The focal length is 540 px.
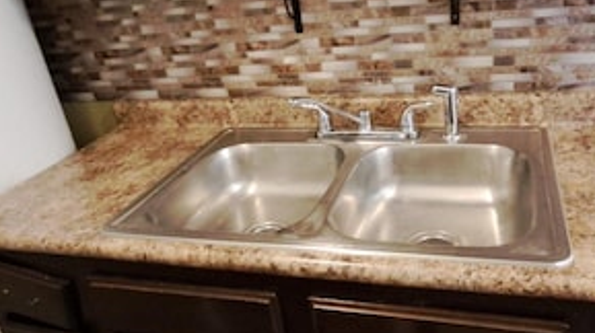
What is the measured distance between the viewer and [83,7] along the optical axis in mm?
1583

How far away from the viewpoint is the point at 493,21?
1.23 m

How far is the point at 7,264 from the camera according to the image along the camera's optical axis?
1.18 m

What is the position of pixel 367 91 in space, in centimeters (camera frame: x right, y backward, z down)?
(19, -139, -19)

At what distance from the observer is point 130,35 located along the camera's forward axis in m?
1.57

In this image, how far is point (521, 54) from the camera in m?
1.23

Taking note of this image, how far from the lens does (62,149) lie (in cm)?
148

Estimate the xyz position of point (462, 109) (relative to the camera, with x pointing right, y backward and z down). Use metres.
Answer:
(0.41, -1.30, -0.14)

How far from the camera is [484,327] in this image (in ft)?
2.63

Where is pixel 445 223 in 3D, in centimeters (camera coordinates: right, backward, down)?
(34, -121, 13)

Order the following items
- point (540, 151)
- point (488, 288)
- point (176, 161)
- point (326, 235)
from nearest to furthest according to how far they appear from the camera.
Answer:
point (488, 288) → point (326, 235) → point (540, 151) → point (176, 161)

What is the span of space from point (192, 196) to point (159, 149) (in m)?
0.23

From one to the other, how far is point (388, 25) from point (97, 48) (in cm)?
86

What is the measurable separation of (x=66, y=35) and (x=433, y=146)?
1.13 m

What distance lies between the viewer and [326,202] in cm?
107

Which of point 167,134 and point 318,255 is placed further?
point 167,134

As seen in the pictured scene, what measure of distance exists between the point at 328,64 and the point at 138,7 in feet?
1.83

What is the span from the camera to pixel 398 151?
1.27m

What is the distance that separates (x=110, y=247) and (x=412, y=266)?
0.56 metres

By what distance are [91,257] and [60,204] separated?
23 cm

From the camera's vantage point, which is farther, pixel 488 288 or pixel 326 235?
pixel 326 235

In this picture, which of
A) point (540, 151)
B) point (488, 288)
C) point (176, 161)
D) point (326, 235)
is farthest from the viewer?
point (176, 161)

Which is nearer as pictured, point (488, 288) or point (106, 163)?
point (488, 288)
